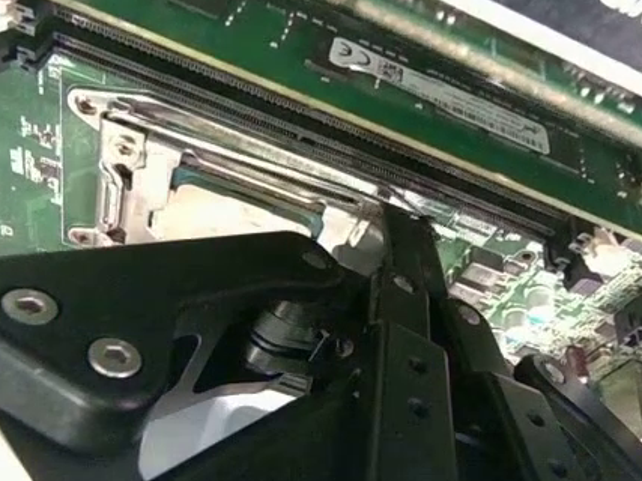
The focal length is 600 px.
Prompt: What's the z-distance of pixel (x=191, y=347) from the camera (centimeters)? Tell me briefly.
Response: Pixel (x=191, y=347) sits 10 cm from the camera.

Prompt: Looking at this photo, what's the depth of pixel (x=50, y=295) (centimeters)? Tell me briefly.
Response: Along the camera's viewing axis, pixel (x=50, y=295) is 8 cm out.

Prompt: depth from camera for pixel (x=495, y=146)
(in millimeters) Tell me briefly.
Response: The depth of pixel (x=495, y=146) is 116 mm.

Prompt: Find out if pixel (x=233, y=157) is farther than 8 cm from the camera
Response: yep

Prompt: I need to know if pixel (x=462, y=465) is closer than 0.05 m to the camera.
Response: nope

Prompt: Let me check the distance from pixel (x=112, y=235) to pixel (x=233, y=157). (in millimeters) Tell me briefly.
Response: Pixel (x=112, y=235) and pixel (x=233, y=157) sit about 55 mm from each other.

